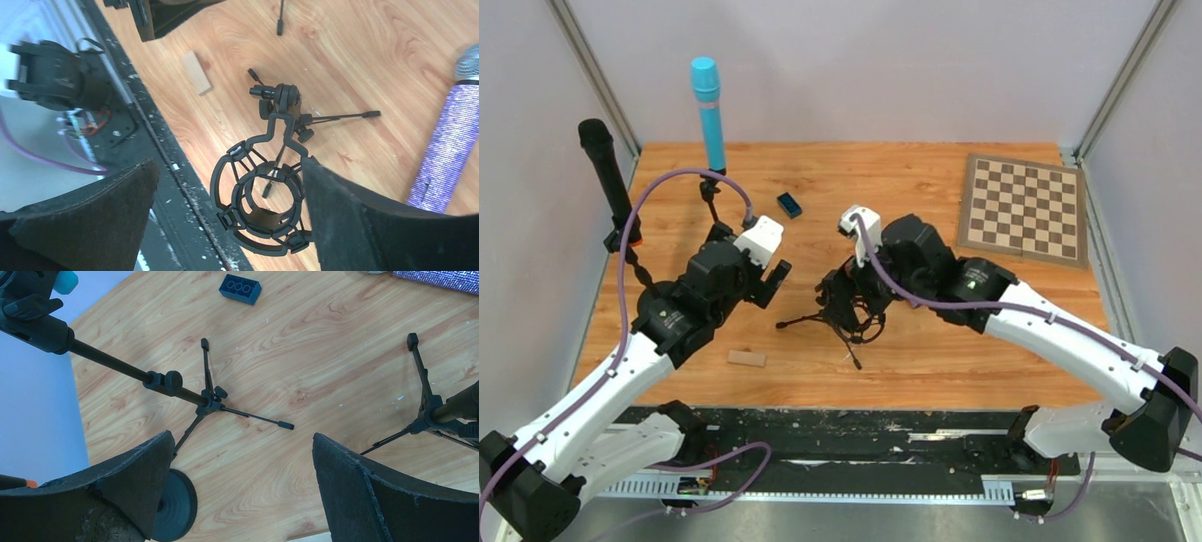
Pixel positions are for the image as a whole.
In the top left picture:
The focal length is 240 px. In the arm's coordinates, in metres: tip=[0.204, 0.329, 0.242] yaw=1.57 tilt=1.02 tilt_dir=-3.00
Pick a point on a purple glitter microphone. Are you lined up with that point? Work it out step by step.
Purple glitter microphone: at (446, 152)
Where the gripper would land if it went straight down: (270, 164)
Error right in the picture: about 0.213 m
Error up in the picture: about 0.011 m
Picture right, in the arm's axes = (cos(yaw), sin(yaw)) = (cos(1.57), sin(1.57)) = (0.001, 1.000)
Picture up, in the arm's axes = (-sin(yaw), cos(yaw)) = (-1.000, 0.001)
Move = error right * picture right + error up * picture up = 0.213 * (0.001, 1.000) + 0.011 * (-1.000, 0.001) = (-0.011, 0.213) m
Target = tip + move = (0.204, 0.329) + (-0.011, 0.213) = (0.193, 0.542) m
Length of the move = sqrt((-0.011)^2 + 0.213^2) = 0.213 m
Lined up (within 0.02 m)? 0.213 >= 0.02, so no
